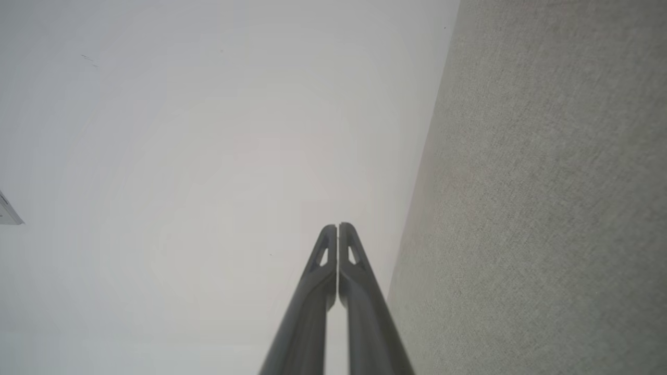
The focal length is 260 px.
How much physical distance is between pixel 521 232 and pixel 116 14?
63.9 centimetres

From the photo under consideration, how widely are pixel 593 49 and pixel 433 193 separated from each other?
222 mm

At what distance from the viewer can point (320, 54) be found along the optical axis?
45.8cm

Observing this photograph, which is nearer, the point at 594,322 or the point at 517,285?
the point at 594,322

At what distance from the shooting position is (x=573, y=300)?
0.447 feet

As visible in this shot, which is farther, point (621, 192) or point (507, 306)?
point (507, 306)

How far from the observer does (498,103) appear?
20.5 centimetres

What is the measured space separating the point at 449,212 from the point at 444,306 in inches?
4.18

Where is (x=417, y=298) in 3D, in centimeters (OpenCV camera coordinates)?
(12.5, 16.6, 37.4)

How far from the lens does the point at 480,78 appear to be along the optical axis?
23.5cm

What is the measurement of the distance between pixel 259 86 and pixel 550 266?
0.48m

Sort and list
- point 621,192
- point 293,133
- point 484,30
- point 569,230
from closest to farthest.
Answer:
point 621,192
point 569,230
point 484,30
point 293,133

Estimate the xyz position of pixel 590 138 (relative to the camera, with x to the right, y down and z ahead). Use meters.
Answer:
(0.134, -0.024, 0.128)

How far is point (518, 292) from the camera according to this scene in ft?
0.58

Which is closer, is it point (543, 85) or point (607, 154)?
point (607, 154)

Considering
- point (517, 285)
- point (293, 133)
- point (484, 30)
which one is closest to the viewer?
point (517, 285)

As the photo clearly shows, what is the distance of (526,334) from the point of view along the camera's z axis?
0.552 feet

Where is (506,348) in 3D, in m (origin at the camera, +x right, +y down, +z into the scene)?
(0.130, 0.122, 0.186)

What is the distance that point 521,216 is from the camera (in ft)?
0.57

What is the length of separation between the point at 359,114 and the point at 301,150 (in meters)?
0.14

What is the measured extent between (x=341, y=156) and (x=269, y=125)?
0.504 ft

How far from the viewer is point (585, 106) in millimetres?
131

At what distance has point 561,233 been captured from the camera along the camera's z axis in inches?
5.68
